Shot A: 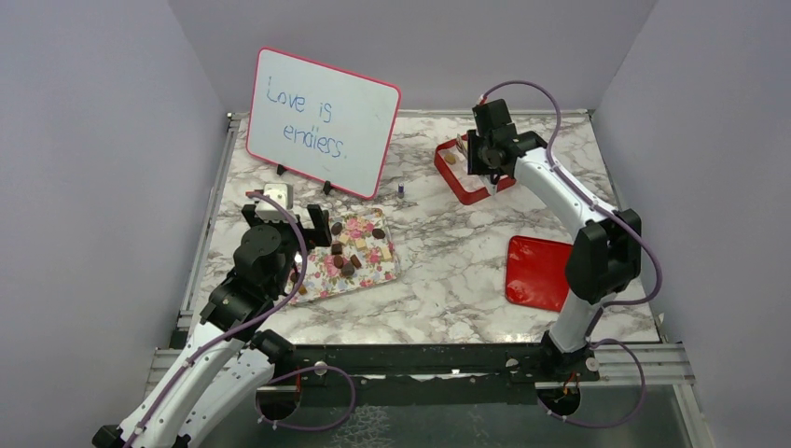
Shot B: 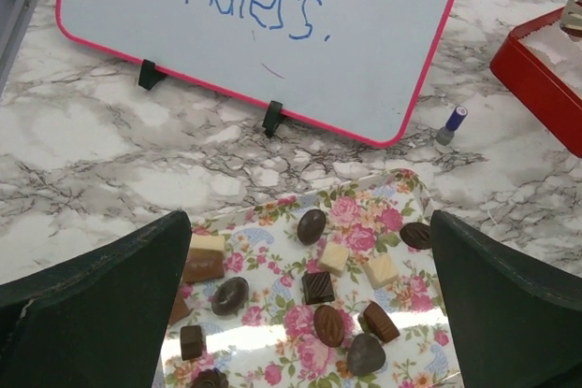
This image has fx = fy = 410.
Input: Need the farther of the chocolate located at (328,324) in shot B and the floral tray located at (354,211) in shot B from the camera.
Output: The floral tray.
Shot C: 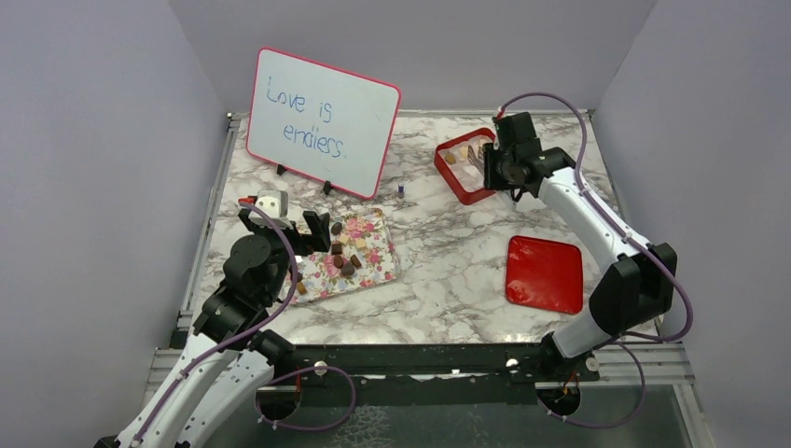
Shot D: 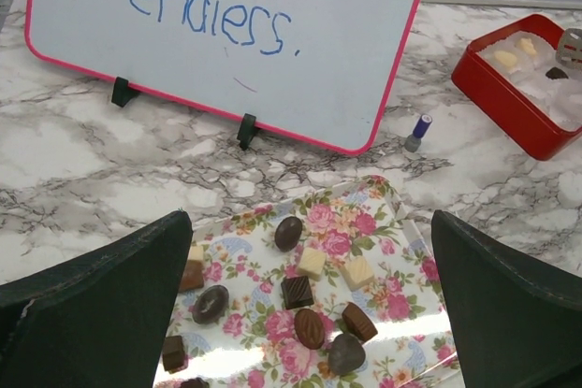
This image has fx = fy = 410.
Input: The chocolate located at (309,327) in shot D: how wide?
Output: 2.6 cm.
